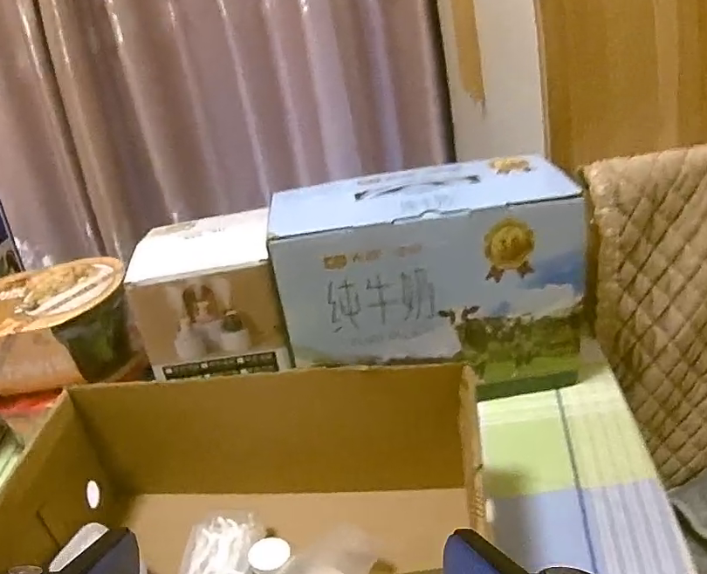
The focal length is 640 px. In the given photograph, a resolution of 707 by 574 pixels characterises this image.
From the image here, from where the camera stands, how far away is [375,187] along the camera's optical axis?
0.60m

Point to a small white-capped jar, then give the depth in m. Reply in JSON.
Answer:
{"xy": [268, 553], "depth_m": 0.444}

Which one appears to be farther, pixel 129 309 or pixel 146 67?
pixel 146 67

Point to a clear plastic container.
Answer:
(325, 570)

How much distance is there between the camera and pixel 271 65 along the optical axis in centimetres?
141.3

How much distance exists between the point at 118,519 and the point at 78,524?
2.28 inches

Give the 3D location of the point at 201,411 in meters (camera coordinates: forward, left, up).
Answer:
(0.500, 0.120, -0.097)

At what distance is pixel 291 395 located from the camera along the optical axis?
48.4 centimetres

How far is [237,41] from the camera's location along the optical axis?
1.37 metres

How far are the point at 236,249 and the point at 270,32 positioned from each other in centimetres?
97.3

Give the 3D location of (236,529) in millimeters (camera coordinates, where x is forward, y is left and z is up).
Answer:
(481, 90, -189)

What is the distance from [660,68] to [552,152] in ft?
0.51

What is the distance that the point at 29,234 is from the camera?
1.57m

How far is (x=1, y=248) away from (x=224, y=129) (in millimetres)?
860

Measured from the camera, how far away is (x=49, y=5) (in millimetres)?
1256

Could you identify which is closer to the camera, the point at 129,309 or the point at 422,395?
the point at 422,395

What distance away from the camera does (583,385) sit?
24.38 inches

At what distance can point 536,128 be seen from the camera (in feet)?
2.29
